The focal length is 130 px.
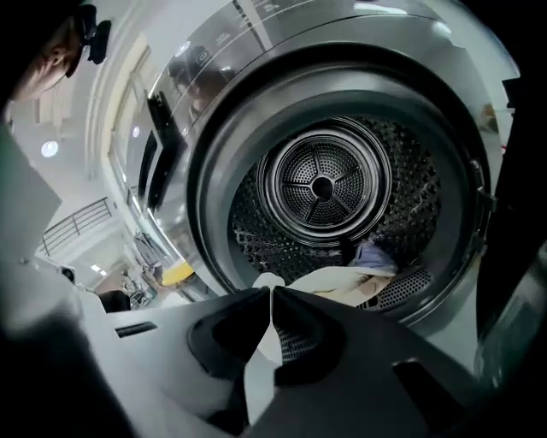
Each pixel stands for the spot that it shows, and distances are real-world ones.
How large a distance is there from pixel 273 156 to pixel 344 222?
1.447ft

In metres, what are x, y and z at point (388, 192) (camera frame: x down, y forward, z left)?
(-0.123, 0.418, -0.468)

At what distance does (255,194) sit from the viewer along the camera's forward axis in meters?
0.553

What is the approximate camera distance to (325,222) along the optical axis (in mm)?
598

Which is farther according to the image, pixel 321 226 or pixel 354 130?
pixel 321 226

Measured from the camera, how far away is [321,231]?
60.5 cm

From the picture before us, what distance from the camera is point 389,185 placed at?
40.9 cm

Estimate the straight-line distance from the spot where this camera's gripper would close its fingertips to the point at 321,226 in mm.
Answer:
556

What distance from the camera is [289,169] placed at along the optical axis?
54.9 centimetres

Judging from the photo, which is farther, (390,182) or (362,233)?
(362,233)

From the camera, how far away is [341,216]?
568 millimetres

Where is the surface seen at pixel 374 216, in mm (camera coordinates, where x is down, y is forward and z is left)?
(-28, 478, -440)

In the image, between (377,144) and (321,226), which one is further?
(321,226)

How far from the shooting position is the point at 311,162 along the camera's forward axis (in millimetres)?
517

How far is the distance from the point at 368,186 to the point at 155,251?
3667 mm

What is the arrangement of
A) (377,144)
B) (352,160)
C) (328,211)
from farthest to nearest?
(328,211), (352,160), (377,144)

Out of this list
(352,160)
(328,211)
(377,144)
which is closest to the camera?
(377,144)

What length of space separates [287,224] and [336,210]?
9.44 inches

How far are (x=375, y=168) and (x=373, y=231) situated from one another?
0.865 feet

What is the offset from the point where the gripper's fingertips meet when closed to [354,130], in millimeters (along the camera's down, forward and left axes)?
(-398, 273, -311)

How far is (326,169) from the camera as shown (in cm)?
51.5

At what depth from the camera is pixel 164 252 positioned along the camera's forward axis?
240.3 centimetres

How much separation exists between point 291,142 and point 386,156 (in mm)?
385

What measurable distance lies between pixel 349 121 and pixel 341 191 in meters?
0.283

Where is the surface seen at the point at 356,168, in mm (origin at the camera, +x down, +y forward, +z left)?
(-227, 465, -350)
